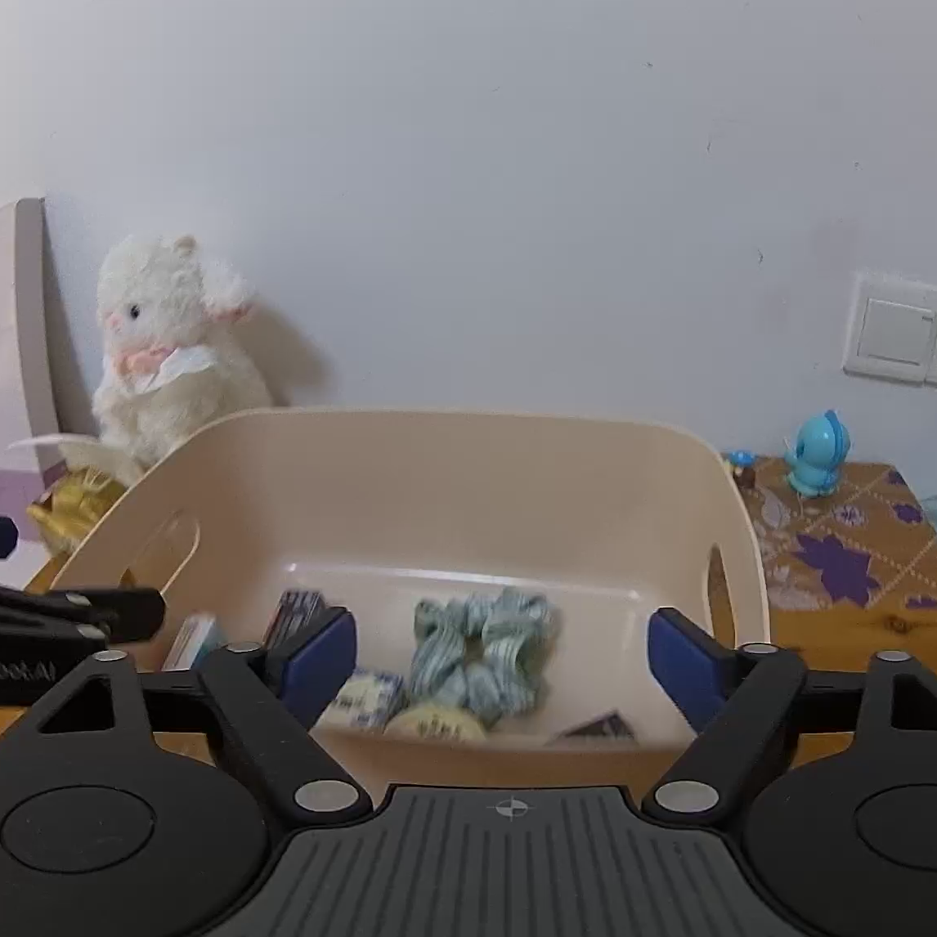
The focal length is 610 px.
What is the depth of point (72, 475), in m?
0.38
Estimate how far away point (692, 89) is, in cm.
36.9
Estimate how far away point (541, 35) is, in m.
0.36
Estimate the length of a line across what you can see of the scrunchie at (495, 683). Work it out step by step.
True span: about 6.5 cm
Opposite edges: (416, 639), (538, 666)
Span in pixels = sqrt((538 - 416)^2 + (666 - 639)^2) = 125 px
